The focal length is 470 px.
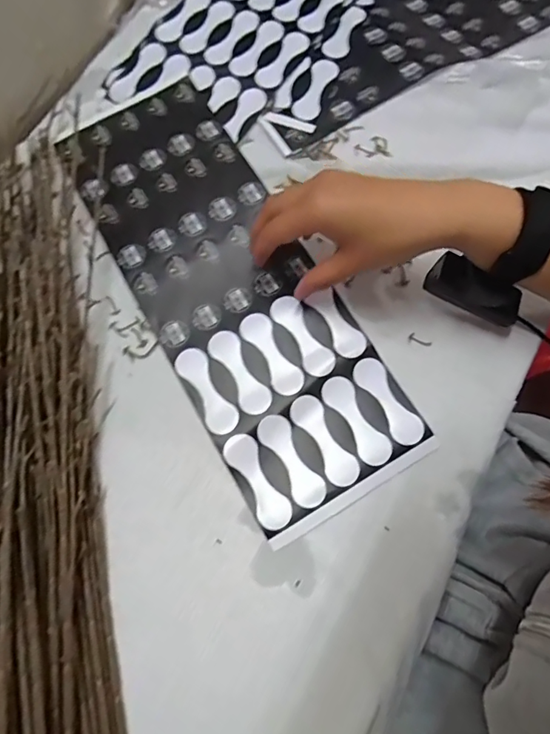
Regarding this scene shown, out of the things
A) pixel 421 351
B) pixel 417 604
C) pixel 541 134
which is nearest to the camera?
pixel 417 604

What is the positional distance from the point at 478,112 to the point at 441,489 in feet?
1.128

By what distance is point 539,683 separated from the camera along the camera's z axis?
206 mm

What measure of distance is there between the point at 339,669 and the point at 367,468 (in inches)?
5.38

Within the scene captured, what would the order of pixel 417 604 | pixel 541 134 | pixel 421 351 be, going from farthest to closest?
pixel 541 134 > pixel 421 351 > pixel 417 604

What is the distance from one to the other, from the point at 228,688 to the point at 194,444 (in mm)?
168

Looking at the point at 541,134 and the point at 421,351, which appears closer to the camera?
the point at 421,351

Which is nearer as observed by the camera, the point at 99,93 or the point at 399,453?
the point at 399,453

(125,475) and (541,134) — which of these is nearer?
(125,475)

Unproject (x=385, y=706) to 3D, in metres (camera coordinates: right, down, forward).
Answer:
(0.075, 0.229, 0.309)

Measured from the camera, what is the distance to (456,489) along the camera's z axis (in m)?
0.338

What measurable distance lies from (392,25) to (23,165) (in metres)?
0.380

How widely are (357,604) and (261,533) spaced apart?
83 millimetres

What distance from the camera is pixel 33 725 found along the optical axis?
277 millimetres

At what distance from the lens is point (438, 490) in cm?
33.8

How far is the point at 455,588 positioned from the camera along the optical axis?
349mm

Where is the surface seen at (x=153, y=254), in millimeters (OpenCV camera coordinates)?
(-102, -95, 398)

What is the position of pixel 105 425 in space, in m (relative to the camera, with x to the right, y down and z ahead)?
(-0.130, 0.045, 0.364)

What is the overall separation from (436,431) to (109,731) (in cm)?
29.6

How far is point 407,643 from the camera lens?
0.316 m

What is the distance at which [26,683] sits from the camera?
11.09 inches

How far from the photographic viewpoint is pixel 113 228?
16.22 inches

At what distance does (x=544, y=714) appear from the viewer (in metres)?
0.197
